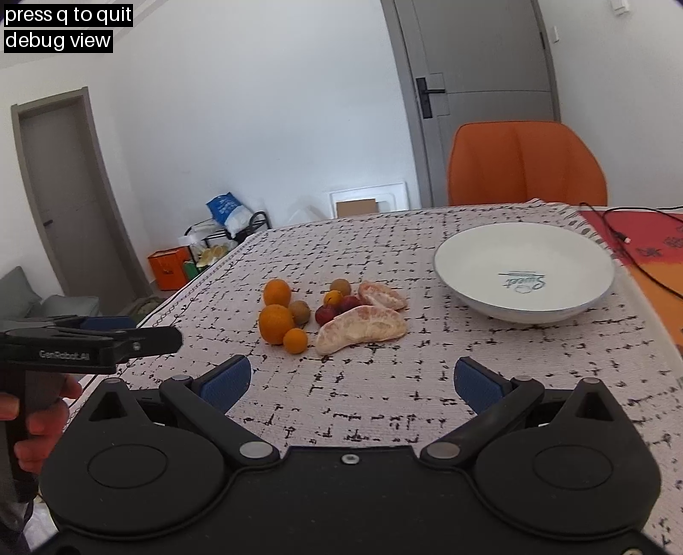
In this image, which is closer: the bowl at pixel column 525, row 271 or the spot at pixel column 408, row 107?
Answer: the bowl at pixel column 525, row 271
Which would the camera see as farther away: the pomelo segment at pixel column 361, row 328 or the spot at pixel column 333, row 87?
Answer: the spot at pixel column 333, row 87
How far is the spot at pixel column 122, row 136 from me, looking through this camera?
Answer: 1.97 m
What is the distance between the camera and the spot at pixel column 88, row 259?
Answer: 1.92 m
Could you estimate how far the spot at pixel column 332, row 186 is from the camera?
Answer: 1.87 m
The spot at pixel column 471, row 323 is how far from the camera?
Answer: 0.29 m
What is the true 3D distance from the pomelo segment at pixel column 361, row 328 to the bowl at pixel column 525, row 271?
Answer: 0.21 m
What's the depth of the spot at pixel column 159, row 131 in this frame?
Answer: 1.89 m
